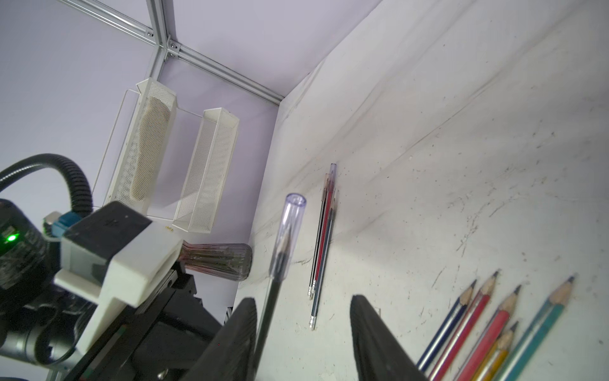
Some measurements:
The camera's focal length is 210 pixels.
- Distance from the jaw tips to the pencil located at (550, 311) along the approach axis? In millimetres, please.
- Around 22mm.
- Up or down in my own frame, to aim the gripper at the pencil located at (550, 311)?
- Down.
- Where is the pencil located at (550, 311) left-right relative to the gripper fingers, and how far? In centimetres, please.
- 15.0cm to the right.
